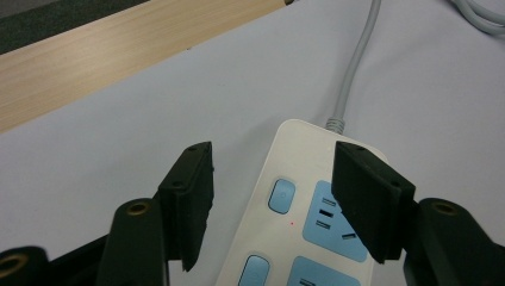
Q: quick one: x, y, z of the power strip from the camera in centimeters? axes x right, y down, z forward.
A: 2.3, 5.3, 13.1
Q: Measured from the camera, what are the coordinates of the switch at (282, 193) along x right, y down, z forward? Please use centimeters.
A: 1.7, 2.8, 14.2
